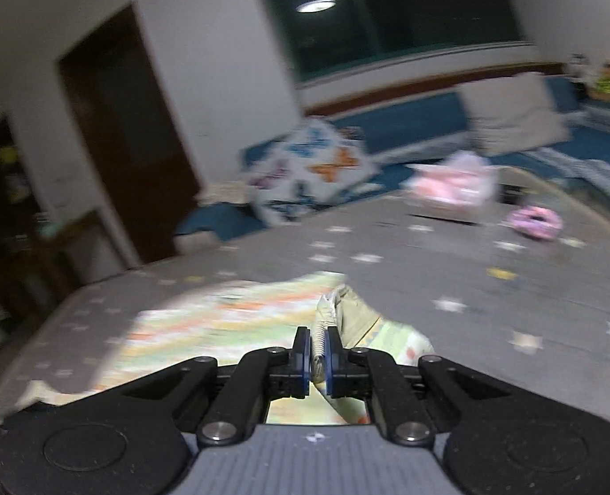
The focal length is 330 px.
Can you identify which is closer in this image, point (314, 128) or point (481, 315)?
point (481, 315)

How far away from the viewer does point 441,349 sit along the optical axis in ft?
0.85

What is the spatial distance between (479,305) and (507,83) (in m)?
1.80

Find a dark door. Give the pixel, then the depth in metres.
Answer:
[124,125], 2.120 metres

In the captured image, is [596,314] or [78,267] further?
[78,267]

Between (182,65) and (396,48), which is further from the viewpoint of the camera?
(396,48)

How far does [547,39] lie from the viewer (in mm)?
1612

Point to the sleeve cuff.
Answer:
[351, 320]

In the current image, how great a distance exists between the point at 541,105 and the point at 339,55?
1542 millimetres

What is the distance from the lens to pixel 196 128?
6.478 ft

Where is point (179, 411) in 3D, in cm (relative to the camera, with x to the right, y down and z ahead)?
(-2.8, 3.6, 6.2)

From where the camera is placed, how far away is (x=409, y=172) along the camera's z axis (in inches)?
63.28

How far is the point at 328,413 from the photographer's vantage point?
234mm

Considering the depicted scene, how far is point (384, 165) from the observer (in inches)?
68.58

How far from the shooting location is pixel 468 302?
0.972 feet

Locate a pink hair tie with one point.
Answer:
(534, 223)

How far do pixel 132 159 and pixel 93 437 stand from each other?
2647 millimetres

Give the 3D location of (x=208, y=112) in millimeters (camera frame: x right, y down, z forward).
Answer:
(-618, -863, 1925)

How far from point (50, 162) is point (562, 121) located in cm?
373.5

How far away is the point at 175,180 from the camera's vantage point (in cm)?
226.5
